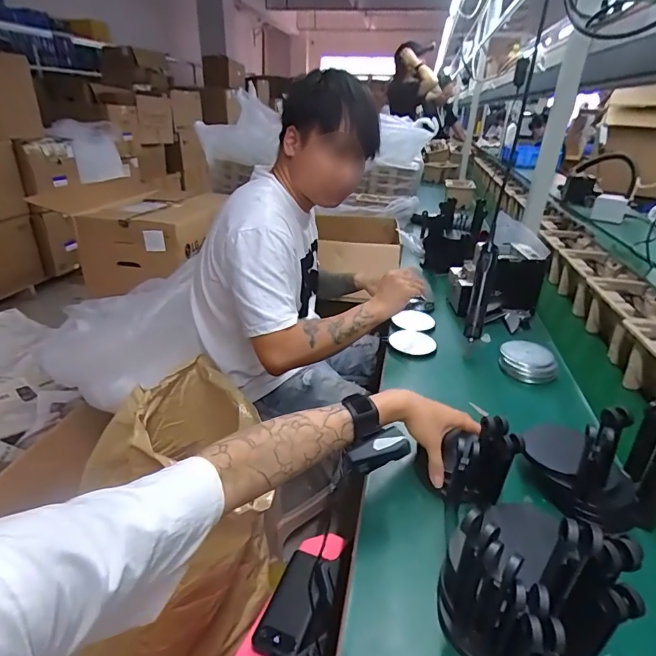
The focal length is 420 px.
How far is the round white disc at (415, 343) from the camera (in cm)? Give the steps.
Endpoints: (388, 340), (436, 347)
Physical size ≈ 10.3 cm
Size in the image = √((436 - 388)² + (347 - 340)²) = 49 px
Depth = focal length × physical size / size in the image = 420 × 10.3 / 49 = 88.3 cm
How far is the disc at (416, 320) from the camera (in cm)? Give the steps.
Endpoints: (391, 318), (435, 324)
Physical size ≈ 10.3 cm
Size in the image = √((435 - 391)² + (324 - 318)²) = 44 px
Depth = focal length × physical size / size in the image = 420 × 10.3 / 44 = 98.3 cm
